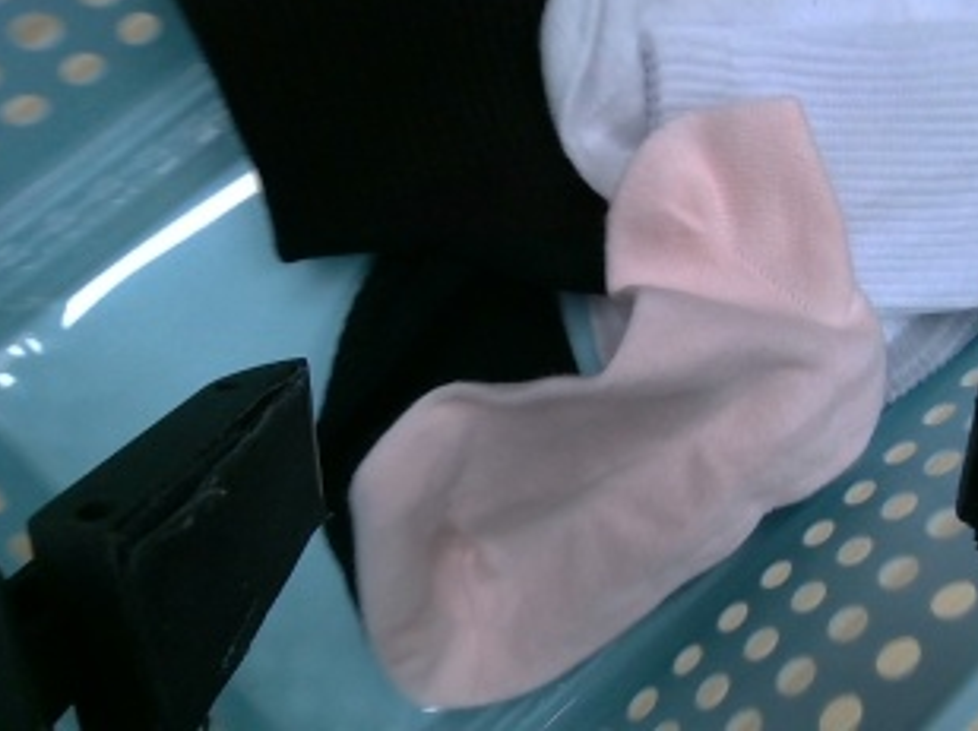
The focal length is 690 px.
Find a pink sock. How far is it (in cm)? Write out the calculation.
Pixel: (618, 447)
Endpoints: (358, 589), (843, 233)
Apparent size = sqrt((843 - 358)**2 + (589 - 233)**2) = 602 px
Actual size ~ 13.0 cm
Depth = focal length * actual size / apparent size = 690 * 13.0 / 602 = 14.9 cm
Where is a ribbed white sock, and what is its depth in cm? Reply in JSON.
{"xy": [922, 134], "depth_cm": 16.4}
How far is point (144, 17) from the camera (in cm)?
15.0
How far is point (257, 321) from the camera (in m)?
0.174
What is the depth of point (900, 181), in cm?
16.8
